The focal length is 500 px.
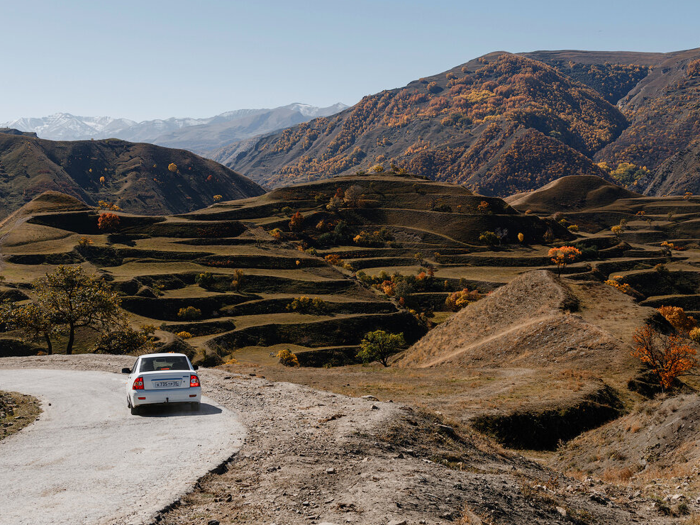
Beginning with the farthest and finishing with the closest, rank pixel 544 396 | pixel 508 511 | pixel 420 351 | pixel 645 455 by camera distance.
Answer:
pixel 420 351
pixel 544 396
pixel 645 455
pixel 508 511

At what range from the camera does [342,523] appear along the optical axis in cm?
752

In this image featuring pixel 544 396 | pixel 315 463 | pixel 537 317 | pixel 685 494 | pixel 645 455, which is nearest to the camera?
pixel 315 463

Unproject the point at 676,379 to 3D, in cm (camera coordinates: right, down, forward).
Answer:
(2285, 822, 3646)

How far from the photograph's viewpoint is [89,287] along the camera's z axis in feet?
166

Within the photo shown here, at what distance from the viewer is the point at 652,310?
52.1 metres

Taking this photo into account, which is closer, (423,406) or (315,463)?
(315,463)

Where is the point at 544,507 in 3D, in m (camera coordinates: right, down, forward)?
(3.76, 4.77, 9.94)

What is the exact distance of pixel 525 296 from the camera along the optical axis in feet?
186

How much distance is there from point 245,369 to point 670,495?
2621 cm

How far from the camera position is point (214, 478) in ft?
33.0

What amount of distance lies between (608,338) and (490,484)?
3607 cm

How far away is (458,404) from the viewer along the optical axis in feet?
84.0

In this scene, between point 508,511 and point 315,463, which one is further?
point 315,463

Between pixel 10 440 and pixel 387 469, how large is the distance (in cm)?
1088

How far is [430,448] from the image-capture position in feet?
44.4

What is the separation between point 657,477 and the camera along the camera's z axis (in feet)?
53.4

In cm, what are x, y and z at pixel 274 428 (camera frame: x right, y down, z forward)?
(-224, 492, 1467)

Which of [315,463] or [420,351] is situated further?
[420,351]

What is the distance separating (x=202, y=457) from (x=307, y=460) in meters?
2.49

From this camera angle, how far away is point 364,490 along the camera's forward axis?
9.02m

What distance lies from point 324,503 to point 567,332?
135 feet

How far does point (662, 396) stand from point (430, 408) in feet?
40.1
